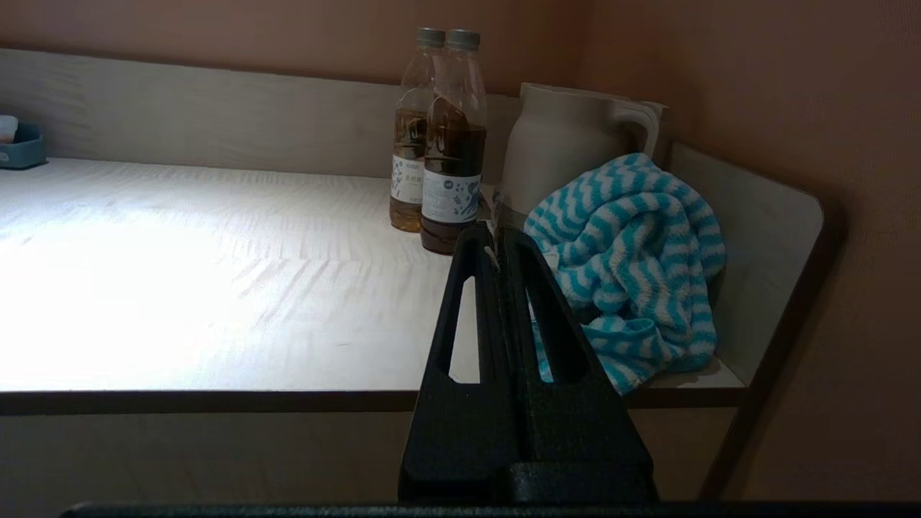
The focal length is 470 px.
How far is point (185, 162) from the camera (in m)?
0.734
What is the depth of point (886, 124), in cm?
28.3
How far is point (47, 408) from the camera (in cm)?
29.0
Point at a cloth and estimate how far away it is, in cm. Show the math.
Position in the image: (624, 224)
Edge pixels: (590, 171), (702, 367)
Span in pixels = sqrt((702 - 590)^2 + (367 - 171)^2) = 226 px
True span: about 19.1 cm
Distance from the camera = focal length * true span / span in pixels = 470 * 19.1 / 226 = 39.7 cm
